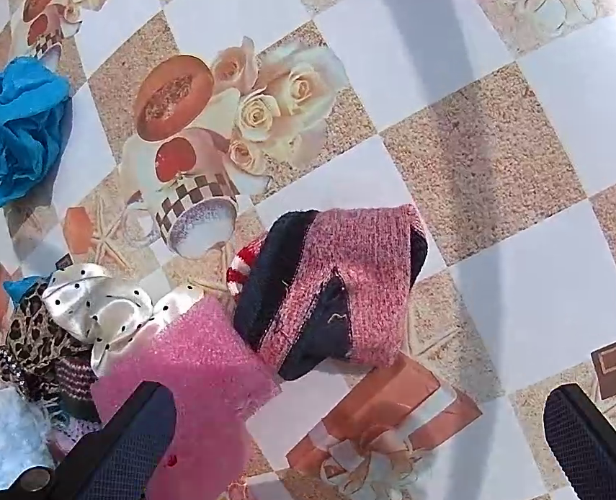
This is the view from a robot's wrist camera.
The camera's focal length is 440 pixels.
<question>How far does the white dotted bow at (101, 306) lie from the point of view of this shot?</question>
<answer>Along the camera's viewing axis, the white dotted bow at (101, 306) is 174 mm out.</answer>
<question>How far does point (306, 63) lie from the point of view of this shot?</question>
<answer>Along the camera's viewing axis, point (306, 63) is 184 mm out.</answer>
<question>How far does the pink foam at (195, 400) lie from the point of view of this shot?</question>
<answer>Along the camera's viewing axis, the pink foam at (195, 400) is 147 mm out.</answer>
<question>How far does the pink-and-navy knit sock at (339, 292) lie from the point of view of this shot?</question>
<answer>Along the camera's viewing axis, the pink-and-navy knit sock at (339, 292) is 151 mm out.</answer>
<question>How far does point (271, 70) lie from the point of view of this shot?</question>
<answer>Along the camera's viewing axis, point (271, 70) is 191 mm out.</answer>
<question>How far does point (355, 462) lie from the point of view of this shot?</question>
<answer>Along the camera's viewing axis, point (355, 462) is 203 mm out.</answer>
